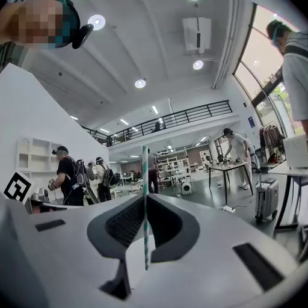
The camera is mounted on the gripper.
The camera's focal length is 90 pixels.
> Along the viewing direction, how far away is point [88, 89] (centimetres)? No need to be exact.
448
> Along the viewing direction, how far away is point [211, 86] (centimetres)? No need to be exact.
442
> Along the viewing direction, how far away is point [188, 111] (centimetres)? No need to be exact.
488
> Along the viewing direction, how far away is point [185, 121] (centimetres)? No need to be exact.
503
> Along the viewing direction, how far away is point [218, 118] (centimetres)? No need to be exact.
414
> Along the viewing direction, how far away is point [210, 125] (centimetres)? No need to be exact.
435
